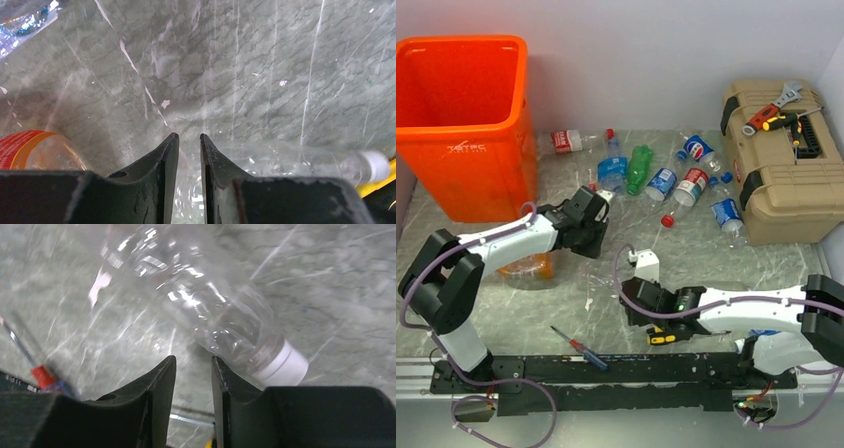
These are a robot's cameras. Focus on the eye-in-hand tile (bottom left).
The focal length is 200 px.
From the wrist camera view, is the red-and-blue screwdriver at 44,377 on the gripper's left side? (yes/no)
yes
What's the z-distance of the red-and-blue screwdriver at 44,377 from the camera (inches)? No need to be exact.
~7 in
